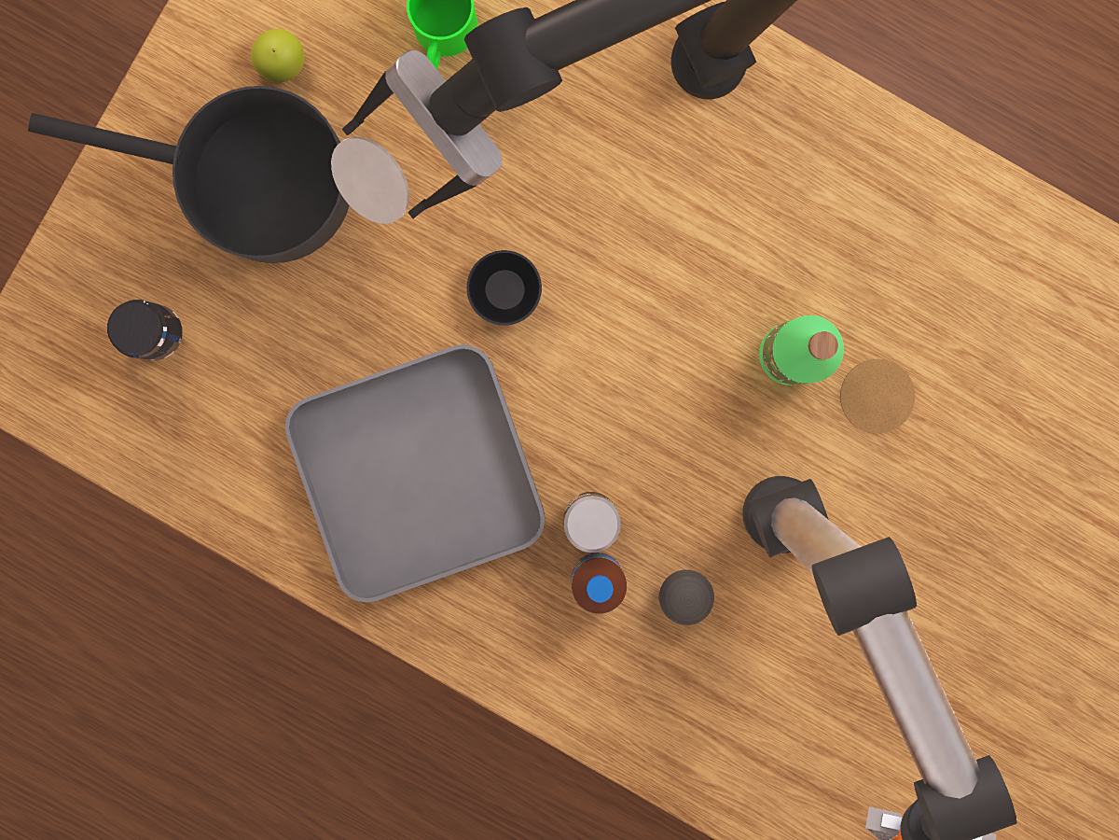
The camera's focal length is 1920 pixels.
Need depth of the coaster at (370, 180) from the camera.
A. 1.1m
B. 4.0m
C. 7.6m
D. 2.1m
D
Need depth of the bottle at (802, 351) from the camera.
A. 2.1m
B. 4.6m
A
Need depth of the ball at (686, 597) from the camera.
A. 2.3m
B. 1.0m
A
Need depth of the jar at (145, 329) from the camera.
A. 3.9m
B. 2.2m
B
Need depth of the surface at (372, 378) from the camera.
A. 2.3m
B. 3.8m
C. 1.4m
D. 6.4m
A
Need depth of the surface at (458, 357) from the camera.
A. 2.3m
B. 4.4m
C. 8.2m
A
